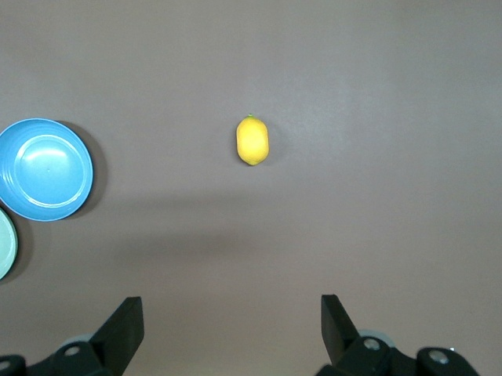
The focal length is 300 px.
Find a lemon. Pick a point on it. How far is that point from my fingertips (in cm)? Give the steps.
Where the fingertips would meet: pixel (233, 299), depth ~ 16.4 cm
Lemon: pixel (252, 140), depth ~ 54.0 cm
Ahead = object depth - fingertip depth = 54.0 - 16.4 = 37.6 cm
Right of the fingertips ~ 1.1 cm
Down from the fingertips ~ -14.6 cm
Straight-line distance = sqrt(ahead**2 + right**2 + down**2) = sqrt(37.6**2 + 1.1**2 + (-14.6)**2) = 40.4 cm
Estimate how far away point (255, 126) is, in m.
0.543
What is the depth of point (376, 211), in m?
0.605
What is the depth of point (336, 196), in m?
0.603
